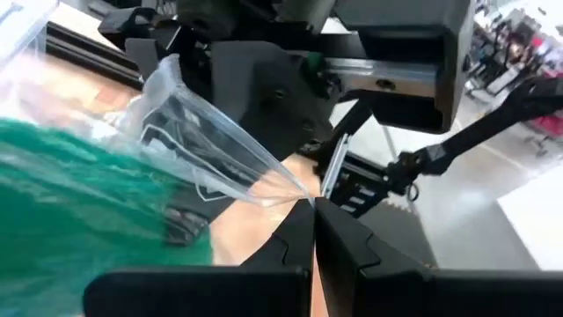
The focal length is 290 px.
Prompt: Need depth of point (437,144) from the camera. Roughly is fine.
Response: about 28 inches

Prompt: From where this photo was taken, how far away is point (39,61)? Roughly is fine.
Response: about 20 inches

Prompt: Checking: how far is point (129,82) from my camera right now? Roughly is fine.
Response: about 23 inches

